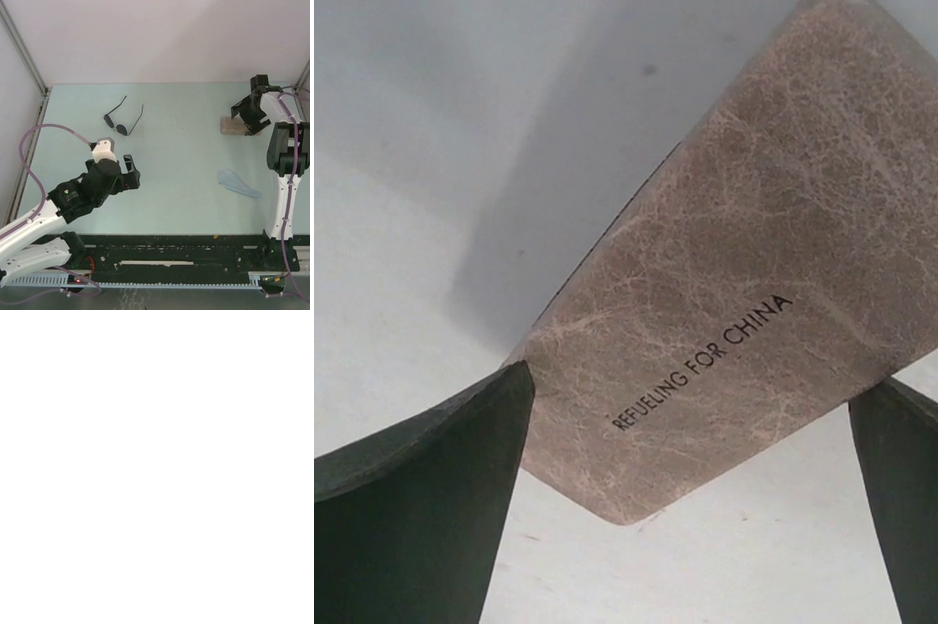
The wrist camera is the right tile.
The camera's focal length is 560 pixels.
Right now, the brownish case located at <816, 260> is 2.1 inches from the gripper tips.
